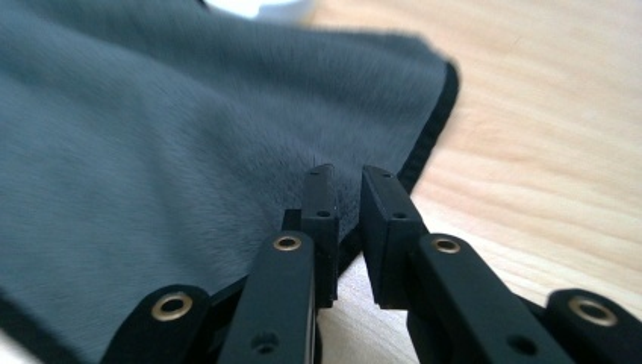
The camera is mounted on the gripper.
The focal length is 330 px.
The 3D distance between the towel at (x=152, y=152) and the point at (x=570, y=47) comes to 29.3 centimeters.
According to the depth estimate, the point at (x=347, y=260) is 12.6 centimeters from the camera.
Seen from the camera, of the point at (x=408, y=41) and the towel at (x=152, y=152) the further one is the point at (x=408, y=41).
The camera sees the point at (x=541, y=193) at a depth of 16.5 centimeters.
